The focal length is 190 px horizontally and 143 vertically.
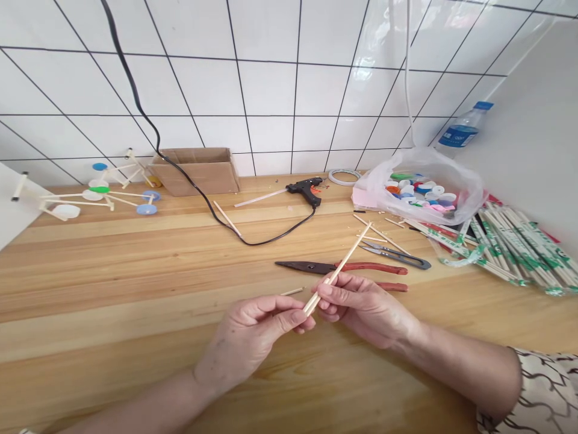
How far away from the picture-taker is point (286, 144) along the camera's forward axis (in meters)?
0.446

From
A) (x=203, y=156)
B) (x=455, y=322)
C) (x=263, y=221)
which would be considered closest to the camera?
(x=455, y=322)

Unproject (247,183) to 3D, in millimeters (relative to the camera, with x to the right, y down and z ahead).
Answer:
(-105, -115, 491)

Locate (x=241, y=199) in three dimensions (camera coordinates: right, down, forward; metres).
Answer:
(-0.107, -0.055, 0.435)

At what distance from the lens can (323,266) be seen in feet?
0.973

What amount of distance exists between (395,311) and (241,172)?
479mm

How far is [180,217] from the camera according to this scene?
0.394 metres

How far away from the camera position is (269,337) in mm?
175

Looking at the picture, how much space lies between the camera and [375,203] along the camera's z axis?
379 mm

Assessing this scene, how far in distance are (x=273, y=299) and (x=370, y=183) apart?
1.090 feet

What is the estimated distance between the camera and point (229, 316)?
0.616 ft

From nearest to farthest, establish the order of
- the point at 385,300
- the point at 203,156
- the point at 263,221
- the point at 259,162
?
the point at 385,300
the point at 263,221
the point at 203,156
the point at 259,162

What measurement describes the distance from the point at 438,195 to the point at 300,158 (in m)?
0.361

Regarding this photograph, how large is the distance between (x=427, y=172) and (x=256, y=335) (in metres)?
0.608

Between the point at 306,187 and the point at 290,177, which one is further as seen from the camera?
the point at 290,177

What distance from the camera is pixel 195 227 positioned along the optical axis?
1.207 ft

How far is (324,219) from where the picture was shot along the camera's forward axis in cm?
39.1

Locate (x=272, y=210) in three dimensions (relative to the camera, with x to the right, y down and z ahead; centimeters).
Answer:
(-3.4, -2.0, 40.9)

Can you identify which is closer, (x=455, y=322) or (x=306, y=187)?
(x=455, y=322)

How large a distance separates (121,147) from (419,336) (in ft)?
2.087

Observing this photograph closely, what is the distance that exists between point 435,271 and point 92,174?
0.756m

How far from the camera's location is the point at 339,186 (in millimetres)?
485

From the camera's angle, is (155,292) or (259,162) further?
(259,162)
